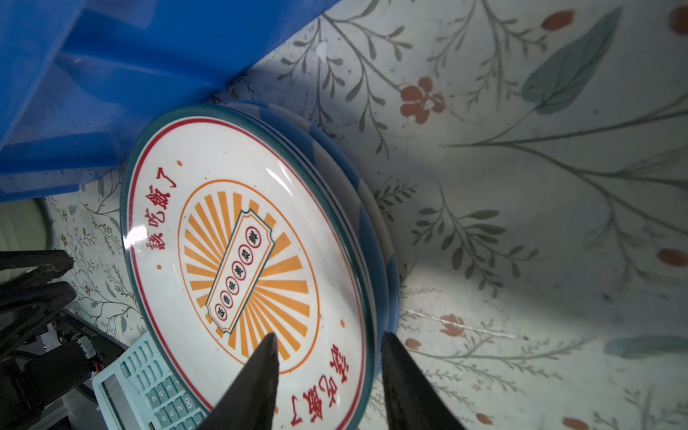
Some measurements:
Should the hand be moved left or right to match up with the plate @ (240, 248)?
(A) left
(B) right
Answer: A
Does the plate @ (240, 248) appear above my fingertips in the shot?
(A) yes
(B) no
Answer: A
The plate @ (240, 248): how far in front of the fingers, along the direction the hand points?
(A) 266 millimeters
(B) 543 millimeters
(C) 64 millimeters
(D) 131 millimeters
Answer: C
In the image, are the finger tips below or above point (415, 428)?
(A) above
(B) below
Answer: A
